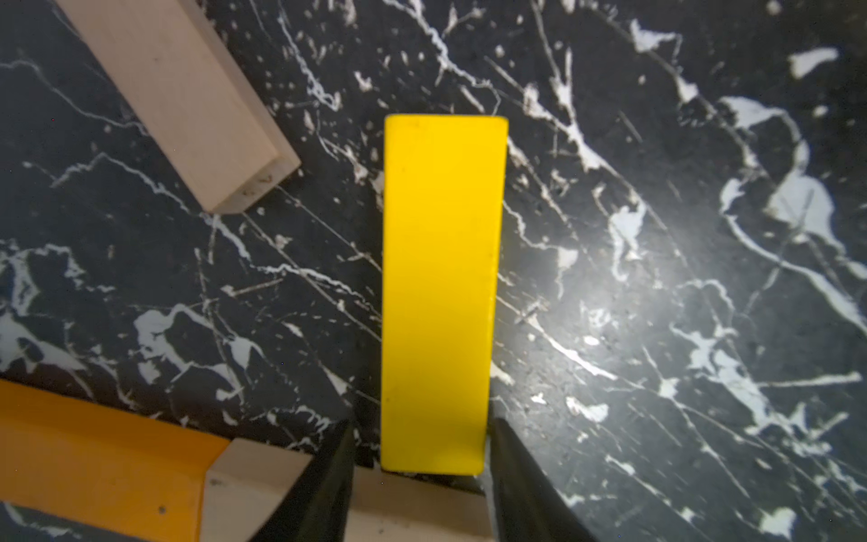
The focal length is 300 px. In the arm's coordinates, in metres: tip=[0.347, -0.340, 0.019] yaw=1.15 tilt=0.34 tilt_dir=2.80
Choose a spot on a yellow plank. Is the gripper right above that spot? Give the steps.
Yellow plank: at (438, 281)
Going straight down, the gripper lands at: (424, 435)
Gap right in the image ~ 0.004 m
Gap up in the image ~ 0.048 m
Image right, in the arm's axes = (cos(yaw), sin(yaw)) = (cos(1.15), sin(1.15)) = (0.408, 0.913)
Image up, in the arm's axes = (-sin(yaw), cos(yaw)) = (-0.913, 0.408)
Move = gap right * image right + gap up * image up = 0.004 * (0.408, 0.913) + 0.048 * (-0.913, 0.408) = (-0.042, 0.023) m
Goal = tip + move = (0.347, -0.340) + (-0.042, 0.023) = (0.305, -0.317) m
Distance to move = sqrt((-0.042)**2 + 0.023**2) = 0.048 m
Lined up (within 0.02 m)? 0.048 >= 0.02, so no
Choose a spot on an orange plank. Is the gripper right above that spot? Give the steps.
Orange plank: at (93, 459)
Going straight down, the gripper lands at: (424, 435)
Gap right in the image ~ -0.099 m
Gap up in the image ~ -0.004 m
Image right, in the arm's axes = (cos(yaw), sin(yaw)) = (cos(1.15), sin(1.15)) = (0.408, 0.913)
Image up, in the arm's axes = (-sin(yaw), cos(yaw)) = (-0.913, 0.408)
Move = gap right * image right + gap up * image up = -0.099 * (0.408, 0.913) + (-0.004) * (-0.913, 0.408) = (-0.037, -0.092) m
Goal = tip + move = (0.347, -0.340) + (-0.037, -0.092) = (0.310, -0.432) m
Distance to move = sqrt((-0.037)**2 + (-0.092)**2) = 0.099 m
Lined up (within 0.02 m)? 0.099 >= 0.02, so no
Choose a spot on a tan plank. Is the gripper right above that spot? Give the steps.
Tan plank: at (188, 103)
Going straight down, the gripper lands at: (424, 435)
Gap right in the image ~ -0.056 m
Gap up in the image ~ 0.089 m
Image right, in the arm's axes = (cos(yaw), sin(yaw)) = (cos(1.15), sin(1.15)) = (0.408, 0.913)
Image up, in the arm's axes = (-sin(yaw), cos(yaw)) = (-0.913, 0.408)
Move = gap right * image right + gap up * image up = -0.056 * (0.408, 0.913) + 0.089 * (-0.913, 0.408) = (-0.104, -0.015) m
Goal = tip + move = (0.347, -0.340) + (-0.104, -0.015) = (0.243, -0.355) m
Distance to move = sqrt((-0.104)**2 + (-0.015)**2) = 0.105 m
Lined up (within 0.02 m)? 0.105 >= 0.02, so no
